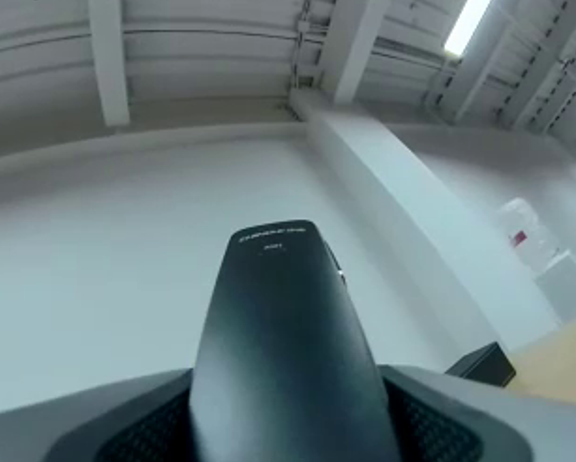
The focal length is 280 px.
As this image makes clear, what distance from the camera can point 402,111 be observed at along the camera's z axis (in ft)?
8.83

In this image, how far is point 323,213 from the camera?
5.427 feet

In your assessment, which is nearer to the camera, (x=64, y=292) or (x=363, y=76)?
(x=64, y=292)

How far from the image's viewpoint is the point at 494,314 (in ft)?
3.55

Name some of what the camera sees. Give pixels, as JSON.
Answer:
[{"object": "handset", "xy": [295, 419]}]

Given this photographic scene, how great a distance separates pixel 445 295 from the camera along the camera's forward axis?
1256 millimetres

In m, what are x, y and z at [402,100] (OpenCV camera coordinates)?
(1.214, -1.400, 2.757)

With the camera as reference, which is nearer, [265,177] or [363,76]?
[265,177]

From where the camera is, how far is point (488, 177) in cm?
251.5

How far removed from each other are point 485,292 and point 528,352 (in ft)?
2.03

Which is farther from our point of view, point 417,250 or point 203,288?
point 417,250

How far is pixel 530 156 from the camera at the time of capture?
339.1 centimetres

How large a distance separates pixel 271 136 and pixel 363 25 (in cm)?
99.0

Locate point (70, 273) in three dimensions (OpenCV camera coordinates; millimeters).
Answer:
(-975, 184, 1082)

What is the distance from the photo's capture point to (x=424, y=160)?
7.644 feet

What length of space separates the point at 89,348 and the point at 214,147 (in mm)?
1358

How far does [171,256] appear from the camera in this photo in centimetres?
126.4

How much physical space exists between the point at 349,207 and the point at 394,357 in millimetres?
923
